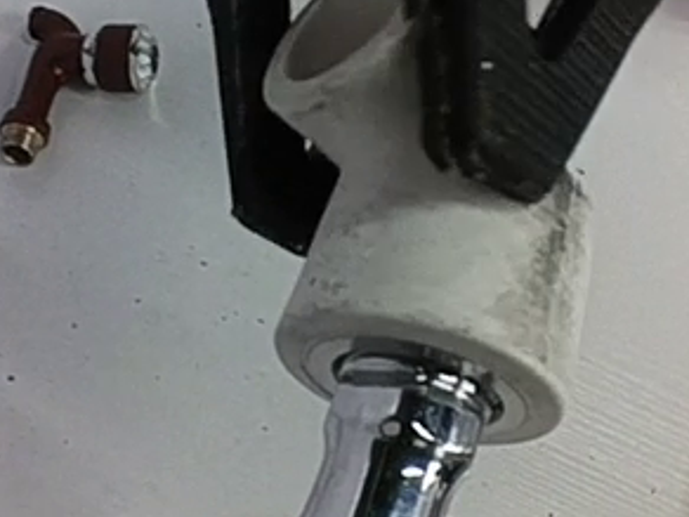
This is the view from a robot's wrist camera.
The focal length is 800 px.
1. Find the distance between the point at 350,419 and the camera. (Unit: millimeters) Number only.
88
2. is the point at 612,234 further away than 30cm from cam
yep
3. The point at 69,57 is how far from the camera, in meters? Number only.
0.410
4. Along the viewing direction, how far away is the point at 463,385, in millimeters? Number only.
87
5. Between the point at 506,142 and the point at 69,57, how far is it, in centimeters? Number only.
37.7
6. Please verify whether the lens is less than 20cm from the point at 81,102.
nope
